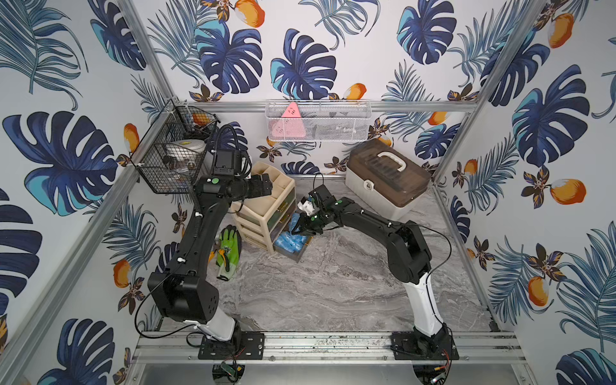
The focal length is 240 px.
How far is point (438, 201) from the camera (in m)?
1.171
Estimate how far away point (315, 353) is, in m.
0.752
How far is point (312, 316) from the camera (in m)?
0.823
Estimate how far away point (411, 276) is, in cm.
55.9
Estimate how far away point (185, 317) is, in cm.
46.2
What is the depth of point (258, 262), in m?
0.947
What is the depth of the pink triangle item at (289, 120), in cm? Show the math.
Opposite edges: (289, 102), (289, 137)
Actual span ≈ 12.9 cm
Span in pixels = 137 − 102 = 35 px
Depth = focal length × actual span / span in pixels = 240 × 12.9 / 35 = 88.5 cm
